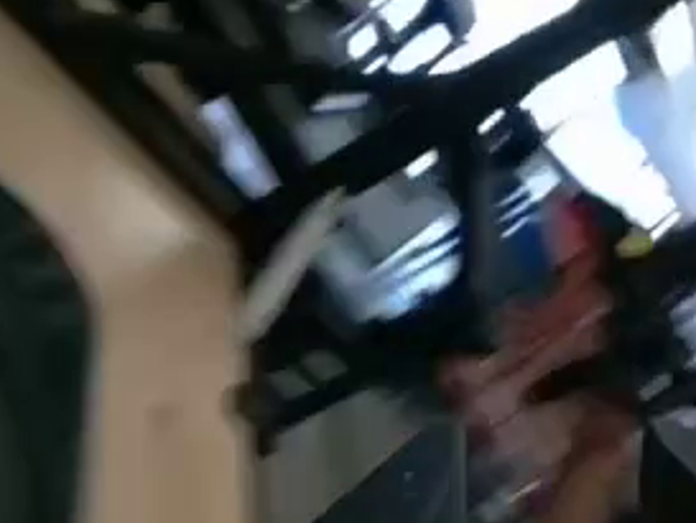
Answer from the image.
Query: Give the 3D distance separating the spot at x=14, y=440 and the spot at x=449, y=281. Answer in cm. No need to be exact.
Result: 59 cm
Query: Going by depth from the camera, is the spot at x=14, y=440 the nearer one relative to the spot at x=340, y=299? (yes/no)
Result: yes
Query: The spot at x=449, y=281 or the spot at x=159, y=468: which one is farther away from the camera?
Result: the spot at x=449, y=281
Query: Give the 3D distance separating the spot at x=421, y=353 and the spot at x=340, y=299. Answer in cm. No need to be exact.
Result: 10 cm
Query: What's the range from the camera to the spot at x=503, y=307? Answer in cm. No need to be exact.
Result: 91 cm
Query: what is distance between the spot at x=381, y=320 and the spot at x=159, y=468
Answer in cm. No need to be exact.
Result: 43 cm
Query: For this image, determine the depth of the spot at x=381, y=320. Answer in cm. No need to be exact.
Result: 90 cm
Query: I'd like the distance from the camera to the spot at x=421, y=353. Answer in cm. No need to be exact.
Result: 88 cm
